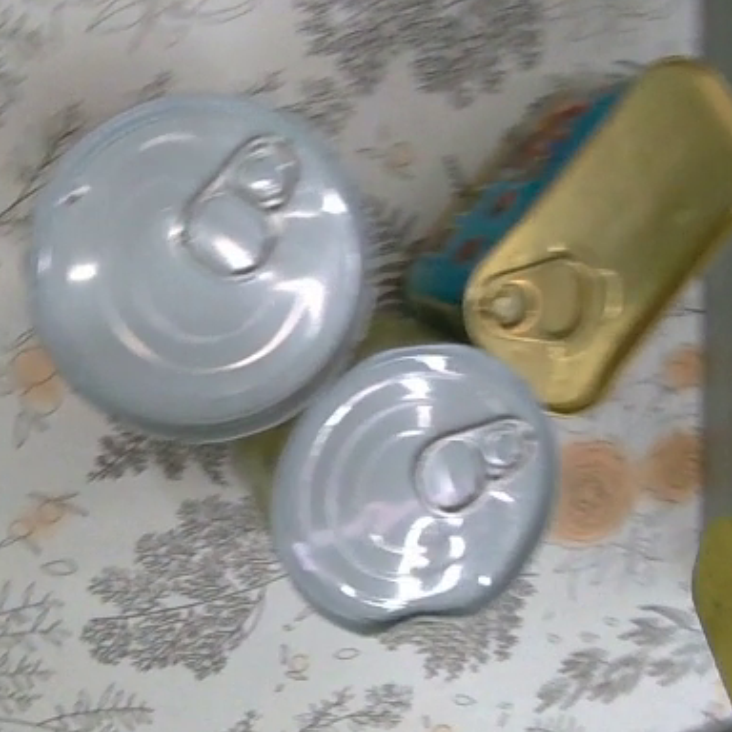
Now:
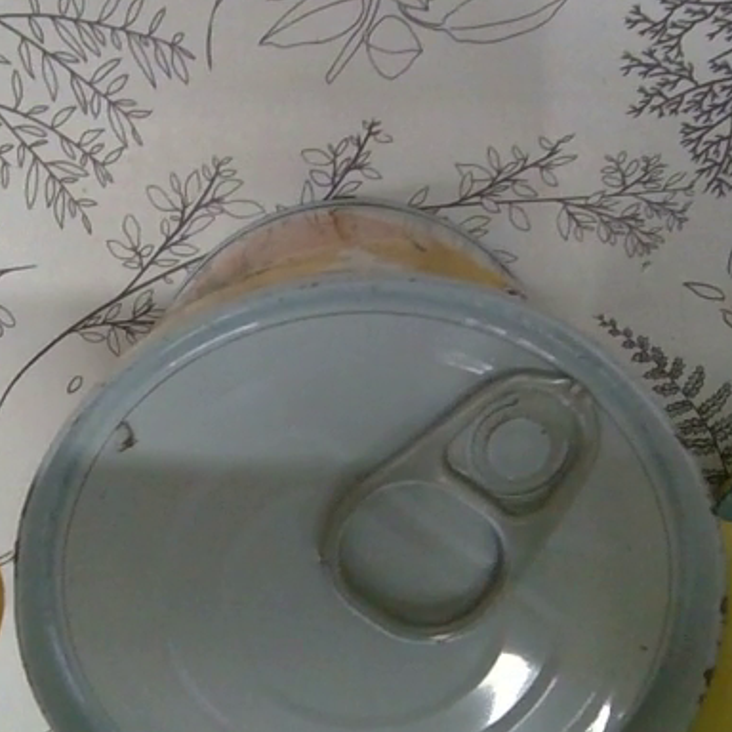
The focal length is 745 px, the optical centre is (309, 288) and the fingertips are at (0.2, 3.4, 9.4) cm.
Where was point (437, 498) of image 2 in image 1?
[232, 204]
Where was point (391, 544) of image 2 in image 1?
[215, 231]
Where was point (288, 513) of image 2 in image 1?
[163, 220]
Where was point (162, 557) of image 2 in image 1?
[102, 253]
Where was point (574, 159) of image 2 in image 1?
[283, 84]
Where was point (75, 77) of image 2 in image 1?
out of view
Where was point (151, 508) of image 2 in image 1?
[92, 227]
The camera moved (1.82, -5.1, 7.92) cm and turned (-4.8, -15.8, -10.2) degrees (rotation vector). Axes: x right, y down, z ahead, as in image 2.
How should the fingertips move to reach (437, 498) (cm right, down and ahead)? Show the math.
Same point in image 1: (232, 204)
Lens distortion: small
Corrected for the turn = (232, 204) rotated by (4.8, 15.8, 10.2) degrees = (461, 144)
Shift in y = 144 - 498 = -354 px
Pixels from centre = 144 - 288 = -144 px
Depth = (focal length × move down - pixels from centre × move ahead) / shift = (745 × (-5.1) - (-144) × 7.92) / (-354) = (-3799.5 - (-1140.48)) / (-354) = -2659.02 / (-354) = 7.5 cm
Right of the camera = (x - centre x) × depth / focal length = (437 - 309) × 7.5 / 745 = 1.3 cm
Down from the camera = (y - centre y) × depth / focal length = (498 - 288) × 7.5 / 745 = 2.1 cm
From the fingertips = (right, down, depth) - fingertips = (1.3, 2.1, 7.5) - (0.2, 3.4, 9.4) = (1.1, -1.3, -1.9) cm
Between the fingers? no
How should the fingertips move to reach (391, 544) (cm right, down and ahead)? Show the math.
Same point in image 1: (215, 231)
Lens distortion: small
Corrected for the turn = (215, 231) rotated by (4.8, 15.8, 10.2) degrees = (438, 170)
Shift in y = 170 - 544 = -374 px
Pixels from centre = 170 - 288 = -118 px
Depth = (focal length × move down - pixels from centre × move ahead) / shift = (745 × (-5.1) - (-118) × 7.92) / (-374) = (-3799.5 - (-934.56)) / (-374) = -2864.94 / (-374) = 7.7 cm
Right of the camera = (x - centre x) × depth / focal length = (391 - 309) × 7.7 / 745 = 0.8 cm
Down from the camera = (y - centre y) × depth / focal length = (544 - 288) × 7.7 / 745 = 2.6 cm
From the fingertips = (right, down, depth) - fingertips = (0.8, 2.6, 7.7) - (0.2, 3.4, 9.4) = (0.6, -0.8, -1.7) cm
Between the fingers? maybe
